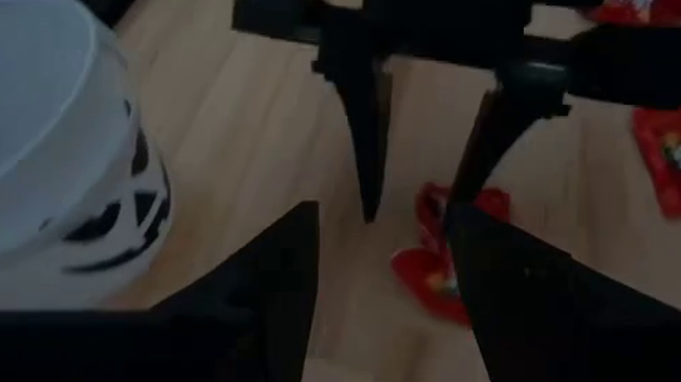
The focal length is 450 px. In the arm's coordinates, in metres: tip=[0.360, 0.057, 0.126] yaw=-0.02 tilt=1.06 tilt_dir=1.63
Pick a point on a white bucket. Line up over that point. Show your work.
White bucket: at (39, 206)
Spot straight below the gripper: (411, 366)
Error right in the image ≈ -0.142 m
Error up in the image ≈ 0.039 m
Image right, in the arm's axes = (cos(yaw), sin(yaw)) = (cos(-0.02), sin(-0.02)) = (1.000, -0.020)
Image up, in the arm's axes = (-sin(yaw), cos(yaw)) = (0.020, 1.000)
Move = error right * image right + error up * image up = -0.142 * (1.000, -0.020) + 0.039 * (0.020, 1.000) = (-0.141, 0.042) m
Target = tip + move = (0.360, 0.057) + (-0.141, 0.042) = (0.219, 0.099) m
Distance to move = sqrt((-0.141)^2 + 0.042^2) = 0.147 m
Already lined up (within 0.02 m)? 0.147 >= 0.02, so no
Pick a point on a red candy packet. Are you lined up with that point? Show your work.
Red candy packet: at (645, 0)
Spot straight below the gripper: (411, 366)
Error right in the image ≈ 0.175 m
Error up in the image ≈ 0.212 m
Image right, in the arm's axes = (cos(yaw), sin(yaw)) = (cos(-0.02), sin(-0.02)) = (1.000, -0.020)
Image up, in the arm's axes = (-sin(yaw), cos(yaw)) = (0.020, 1.000)
Move = error right * image right + error up * image up = 0.175 * (1.000, -0.020) + 0.212 * (0.020, 1.000) = (0.179, 0.208) m
Target = tip + move = (0.360, 0.057) + (0.179, 0.208) = (0.539, 0.265) m
Distance to move = sqrt(0.179^2 + 0.208^2) = 0.274 m
Lined up (within 0.02 m)? 0.274 >= 0.02, so no
